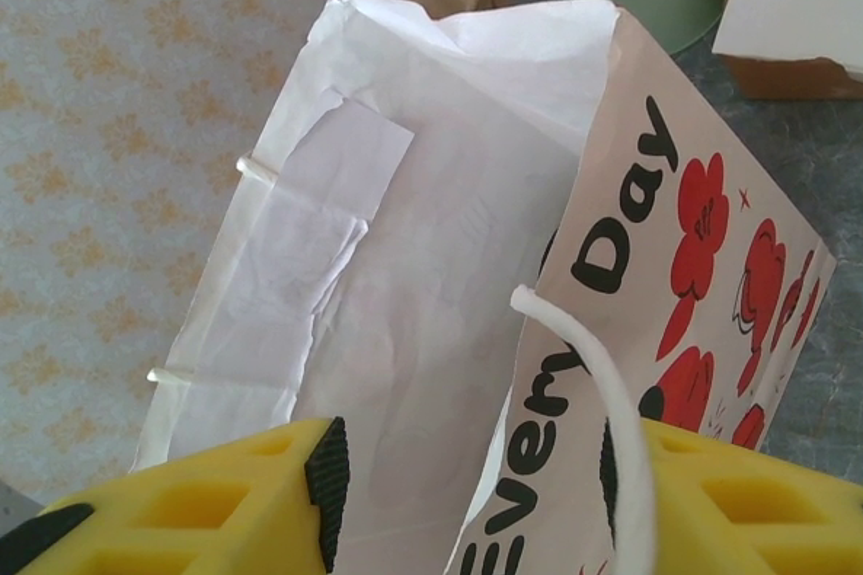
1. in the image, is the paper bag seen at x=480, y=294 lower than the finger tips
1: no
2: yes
1
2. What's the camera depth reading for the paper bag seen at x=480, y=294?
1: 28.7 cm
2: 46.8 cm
1
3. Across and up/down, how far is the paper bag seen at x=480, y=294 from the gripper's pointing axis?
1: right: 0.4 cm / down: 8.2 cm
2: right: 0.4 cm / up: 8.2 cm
1
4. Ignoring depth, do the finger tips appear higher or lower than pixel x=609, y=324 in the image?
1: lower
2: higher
1
